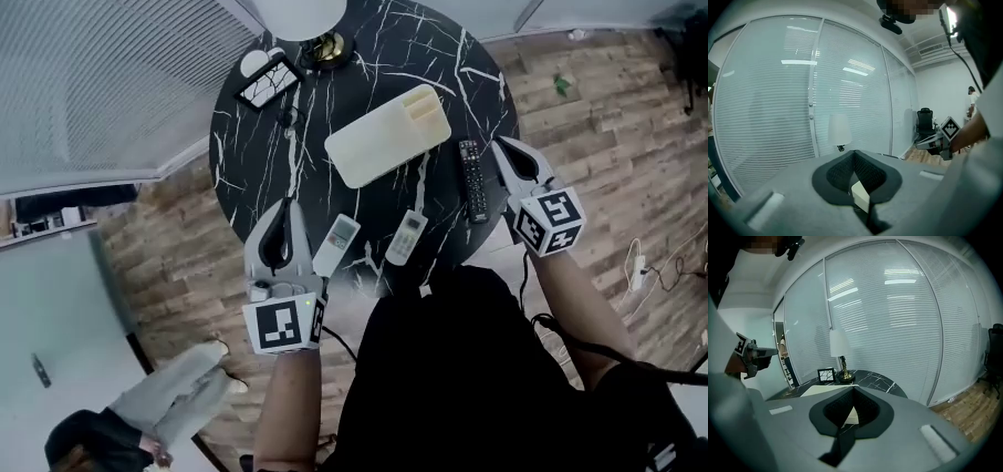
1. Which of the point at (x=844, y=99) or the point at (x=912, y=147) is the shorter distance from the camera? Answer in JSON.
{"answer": "point at (x=844, y=99)"}
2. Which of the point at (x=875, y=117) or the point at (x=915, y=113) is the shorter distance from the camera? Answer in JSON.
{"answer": "point at (x=875, y=117)"}
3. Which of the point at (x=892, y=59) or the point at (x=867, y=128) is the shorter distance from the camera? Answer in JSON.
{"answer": "point at (x=867, y=128)"}
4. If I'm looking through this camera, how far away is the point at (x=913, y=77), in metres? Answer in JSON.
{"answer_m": 2.13}
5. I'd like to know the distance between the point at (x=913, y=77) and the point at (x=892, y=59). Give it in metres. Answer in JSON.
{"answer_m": 1.69}
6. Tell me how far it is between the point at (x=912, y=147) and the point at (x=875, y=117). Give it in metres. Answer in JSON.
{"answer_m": 1.97}
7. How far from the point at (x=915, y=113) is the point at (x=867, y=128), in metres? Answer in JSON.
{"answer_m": 2.13}
